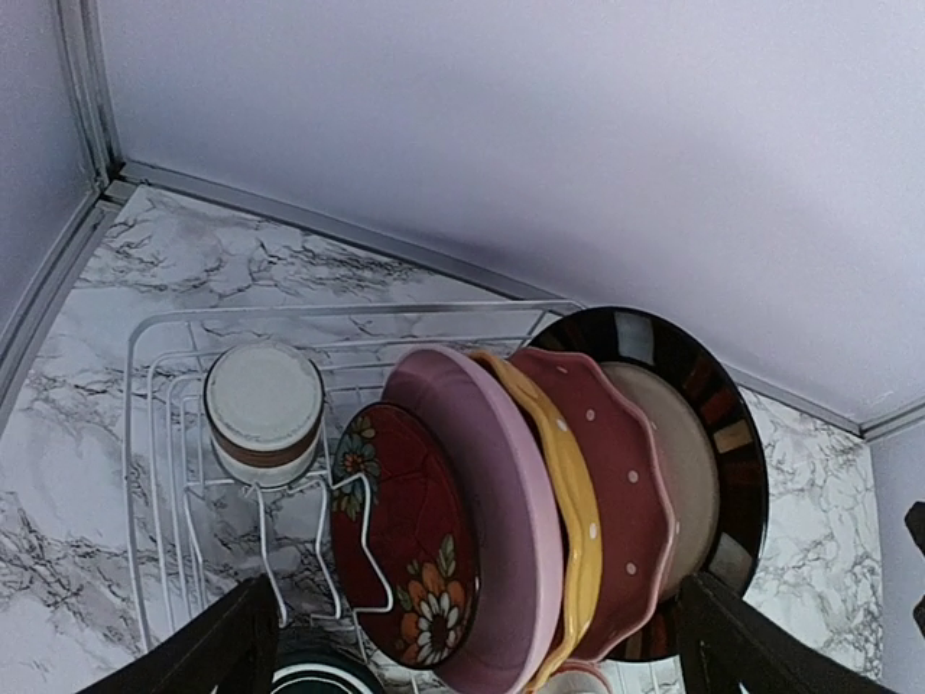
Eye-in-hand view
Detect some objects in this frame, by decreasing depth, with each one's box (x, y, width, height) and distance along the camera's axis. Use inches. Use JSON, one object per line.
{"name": "white dish rack", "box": [123, 301, 458, 392], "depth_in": 11.5}
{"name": "black rimmed plate", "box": [530, 307, 239, 355], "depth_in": 10.6}
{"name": "dark red floral plate", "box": [331, 403, 147, 266], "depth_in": 10.0}
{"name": "pink plate", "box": [510, 348, 165, 313], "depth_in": 9.4}
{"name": "pink plate", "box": [383, 347, 181, 347], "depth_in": 7.8}
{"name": "yellow wavy plate", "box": [471, 351, 132, 342], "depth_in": 7.6}

